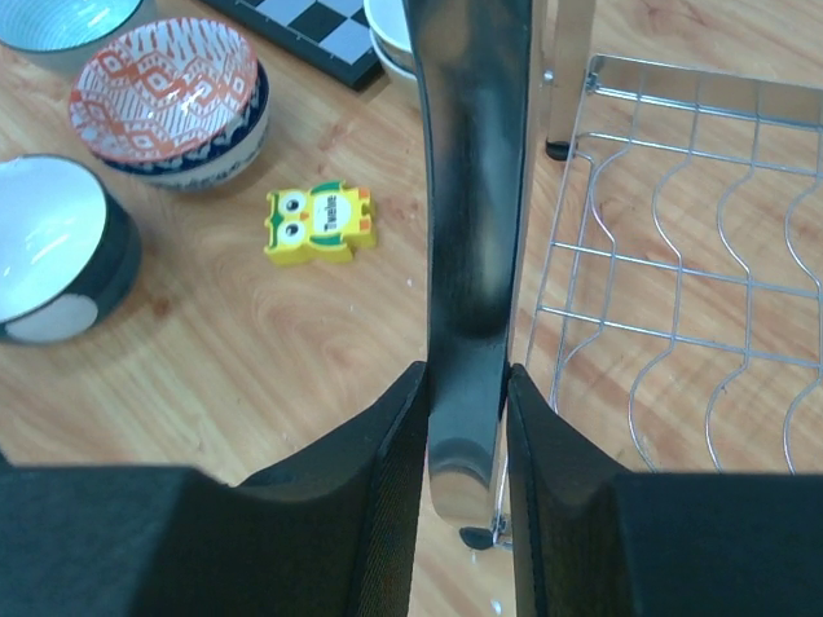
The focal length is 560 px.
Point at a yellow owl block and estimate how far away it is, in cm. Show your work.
Pixel: (318, 223)
Opposite edges: (265, 225), (371, 220)
Span in pixels = sqrt((371 - 265)^2 + (225 - 220)^2) = 106 px
Real span ≈ 6.9 cm
Depth = focal length * real span / span in pixels = 560 * 6.9 / 106 = 36.5 cm
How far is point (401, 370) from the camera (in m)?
0.335
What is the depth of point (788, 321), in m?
0.343
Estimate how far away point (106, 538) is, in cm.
3.1
